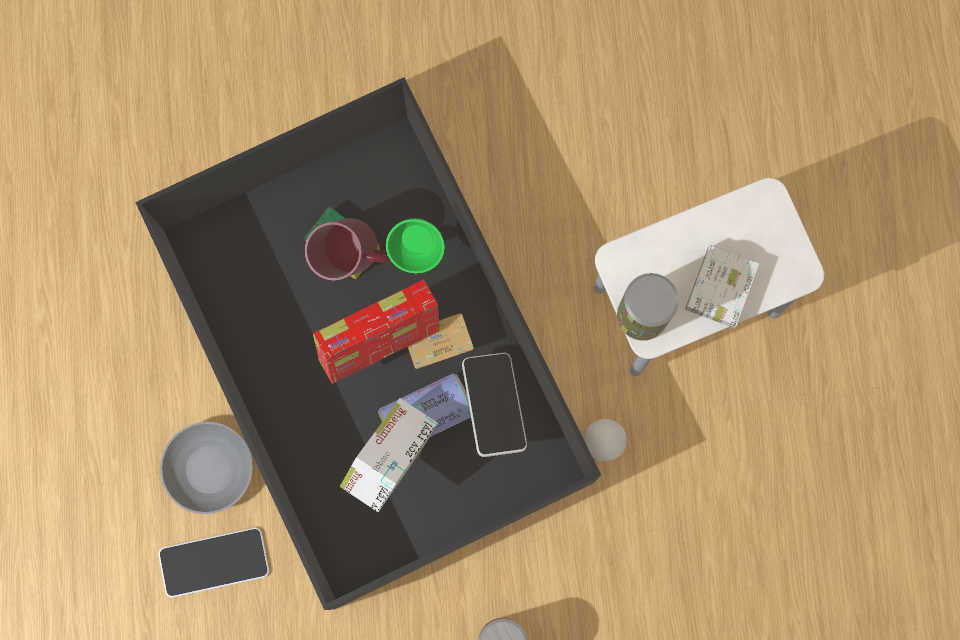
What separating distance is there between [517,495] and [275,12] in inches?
31.15

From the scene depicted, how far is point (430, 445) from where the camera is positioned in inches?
95.13

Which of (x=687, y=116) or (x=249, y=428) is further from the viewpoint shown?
(x=687, y=116)

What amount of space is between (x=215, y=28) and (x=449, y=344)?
593mm

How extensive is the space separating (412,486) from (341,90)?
0.59 meters

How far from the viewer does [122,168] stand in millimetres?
2484

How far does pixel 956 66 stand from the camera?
2.51 metres

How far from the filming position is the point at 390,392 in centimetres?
242.8

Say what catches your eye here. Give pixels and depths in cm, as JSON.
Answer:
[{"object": "box", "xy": [722, 286], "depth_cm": 217.6}]

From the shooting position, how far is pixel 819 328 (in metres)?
2.45

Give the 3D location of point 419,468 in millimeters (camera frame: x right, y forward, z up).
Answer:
(-85, 2411, -209)

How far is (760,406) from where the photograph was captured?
7.966 feet

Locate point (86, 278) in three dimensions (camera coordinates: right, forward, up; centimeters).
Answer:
(-56.4, 245.8, 5.9)

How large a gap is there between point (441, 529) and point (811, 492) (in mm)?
522

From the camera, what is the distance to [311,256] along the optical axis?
7.690 ft

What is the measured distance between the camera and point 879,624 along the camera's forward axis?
237.9 centimetres
